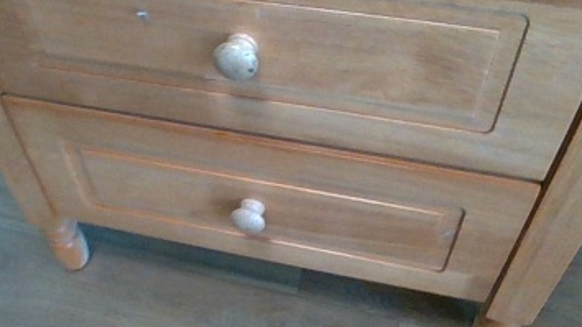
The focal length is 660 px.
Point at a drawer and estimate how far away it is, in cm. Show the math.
Pixel: (352, 214)
Endpoints: (30, 158), (512, 243)
Span in pixels = sqrt((512 - 30)**2 + (243 - 158)**2) = 489 px
Real span ~ 36.7 cm
Depth = focal length * real span / span in pixels = 660 * 36.7 / 489 = 49.5 cm
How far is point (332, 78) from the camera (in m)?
0.373
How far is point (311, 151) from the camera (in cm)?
42.5
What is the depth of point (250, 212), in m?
0.472
